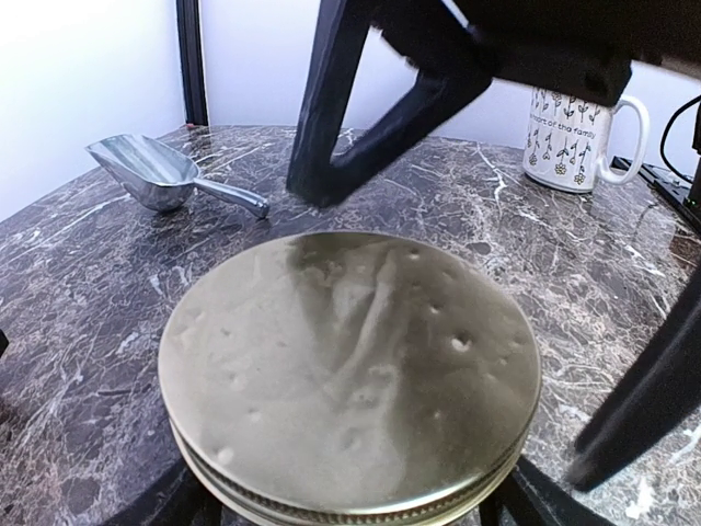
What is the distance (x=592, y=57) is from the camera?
0.227ft

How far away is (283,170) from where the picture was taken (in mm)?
359

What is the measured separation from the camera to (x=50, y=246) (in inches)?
9.59

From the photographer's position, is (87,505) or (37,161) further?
(37,161)

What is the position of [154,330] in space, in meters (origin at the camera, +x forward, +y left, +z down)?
(0.170, 0.093, 0.033)

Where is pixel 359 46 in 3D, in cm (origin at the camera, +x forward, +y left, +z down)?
(8.9, -0.5, -5.8)

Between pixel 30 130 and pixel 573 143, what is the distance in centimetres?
59.8

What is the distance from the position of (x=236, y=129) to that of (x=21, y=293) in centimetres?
40.3

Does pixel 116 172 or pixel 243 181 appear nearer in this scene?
pixel 116 172

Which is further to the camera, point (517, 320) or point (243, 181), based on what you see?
point (243, 181)

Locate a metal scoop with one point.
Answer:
(164, 173)

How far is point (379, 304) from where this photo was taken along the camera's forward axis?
0.278 ft

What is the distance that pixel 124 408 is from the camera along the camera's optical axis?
13.0 centimetres

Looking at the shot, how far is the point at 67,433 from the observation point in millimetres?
115

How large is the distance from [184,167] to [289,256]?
0.237 metres

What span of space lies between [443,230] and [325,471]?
22.0 centimetres

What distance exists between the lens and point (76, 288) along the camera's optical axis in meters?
0.197

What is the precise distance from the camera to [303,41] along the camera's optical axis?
0.527m

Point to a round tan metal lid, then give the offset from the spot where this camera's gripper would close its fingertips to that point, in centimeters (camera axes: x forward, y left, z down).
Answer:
[351,362], offset (-2.2, 0.1, -3.5)
